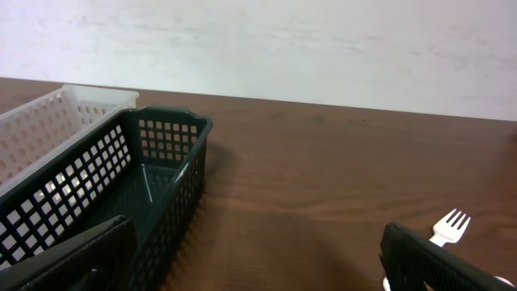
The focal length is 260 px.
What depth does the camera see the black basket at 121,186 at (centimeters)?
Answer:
34.7 cm
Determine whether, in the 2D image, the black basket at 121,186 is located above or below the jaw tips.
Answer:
above
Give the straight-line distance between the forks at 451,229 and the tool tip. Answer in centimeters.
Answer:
32.6 cm
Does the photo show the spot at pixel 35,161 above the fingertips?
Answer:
yes
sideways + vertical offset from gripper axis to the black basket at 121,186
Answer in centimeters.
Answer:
18.1 cm to the left, then 12.4 cm down
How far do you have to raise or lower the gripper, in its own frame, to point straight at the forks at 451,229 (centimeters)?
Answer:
15.0 cm down
